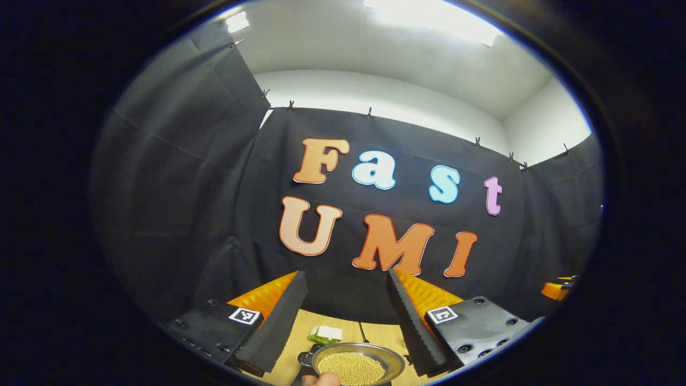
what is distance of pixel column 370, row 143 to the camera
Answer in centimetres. 89.6
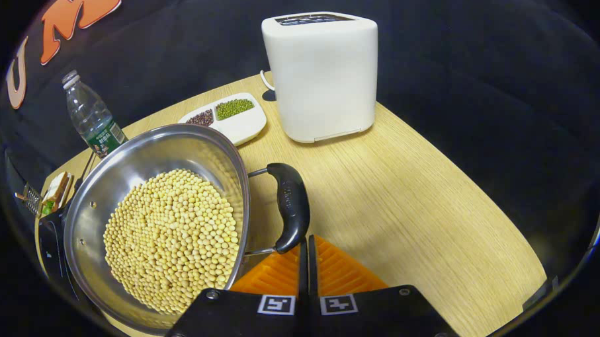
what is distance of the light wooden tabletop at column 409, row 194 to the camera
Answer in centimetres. 19.3
